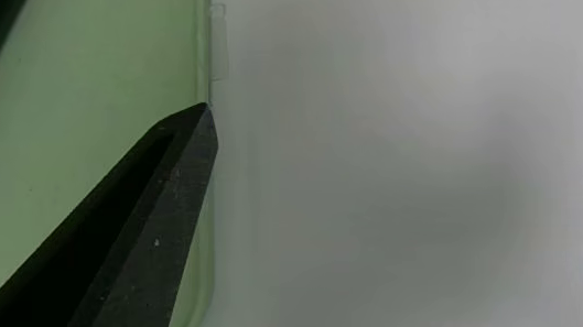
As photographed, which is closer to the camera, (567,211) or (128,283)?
(128,283)

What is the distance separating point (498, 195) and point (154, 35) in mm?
148

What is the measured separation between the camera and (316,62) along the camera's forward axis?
277 mm

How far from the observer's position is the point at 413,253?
0.255m

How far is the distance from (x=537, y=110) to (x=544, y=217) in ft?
0.129

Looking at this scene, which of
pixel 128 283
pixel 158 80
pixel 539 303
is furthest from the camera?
pixel 158 80

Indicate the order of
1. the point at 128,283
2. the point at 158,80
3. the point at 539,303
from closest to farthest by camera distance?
the point at 128,283 → the point at 539,303 → the point at 158,80

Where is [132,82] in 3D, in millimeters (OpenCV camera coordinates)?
(-60, -32, 294)

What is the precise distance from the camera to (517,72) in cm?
25.6

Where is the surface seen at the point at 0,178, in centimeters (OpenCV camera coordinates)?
(-11.0, 0.6, 30.2)

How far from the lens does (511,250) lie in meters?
0.246

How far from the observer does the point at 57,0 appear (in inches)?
12.15

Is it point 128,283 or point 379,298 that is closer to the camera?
point 128,283

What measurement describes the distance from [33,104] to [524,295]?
203 millimetres

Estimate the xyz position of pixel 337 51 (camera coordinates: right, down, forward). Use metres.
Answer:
(0.019, -0.043, 0.276)

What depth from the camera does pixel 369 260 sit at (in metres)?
0.259

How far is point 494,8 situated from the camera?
0.859 ft

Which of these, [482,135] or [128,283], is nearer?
[128,283]

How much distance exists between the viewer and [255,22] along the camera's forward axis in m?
0.287

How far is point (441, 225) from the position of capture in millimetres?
254

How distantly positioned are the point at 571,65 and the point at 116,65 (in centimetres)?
17.6

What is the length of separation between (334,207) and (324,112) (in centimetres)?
3.6
